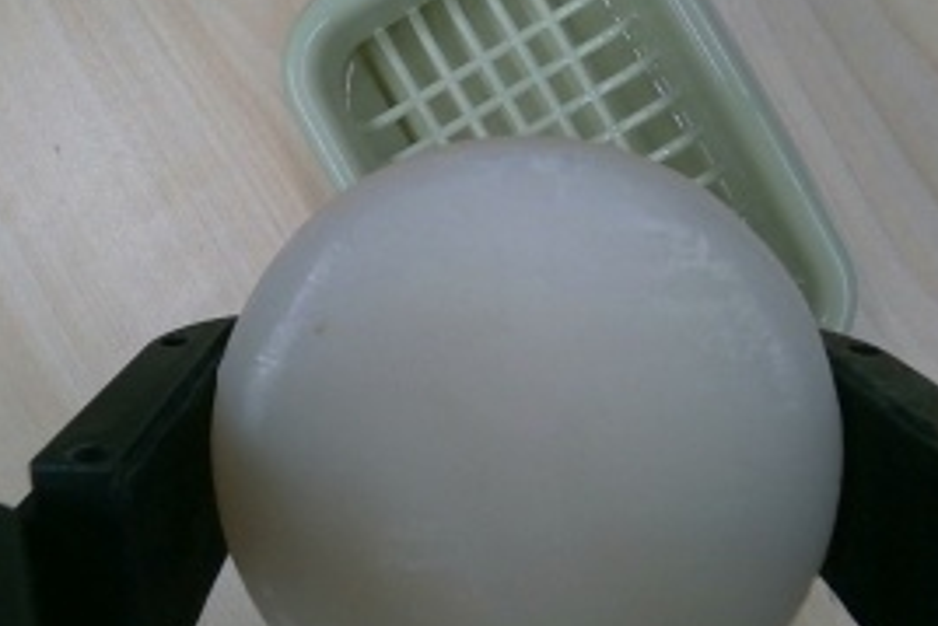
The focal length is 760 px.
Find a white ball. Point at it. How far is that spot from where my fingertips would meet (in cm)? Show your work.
Where the fingertips would meet: pixel (489, 351), depth ≈ 11.2 cm
White ball: pixel (530, 452), depth ≈ 7.2 cm
Forward = object depth - fingertip depth = 7.2 - 11.2 = -4.0 cm
Right of the fingertips ≈ 0.1 cm
Down from the fingertips ≈ 0.7 cm
Total distance = √(forward² + right² + down²) = √((-4.0)² + 0.1² + 0.7²) = 4.1 cm
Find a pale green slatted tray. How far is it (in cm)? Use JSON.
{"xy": [526, 26], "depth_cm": 17.7}
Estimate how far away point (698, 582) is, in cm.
7.4
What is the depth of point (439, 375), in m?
0.07
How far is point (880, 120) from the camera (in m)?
0.18
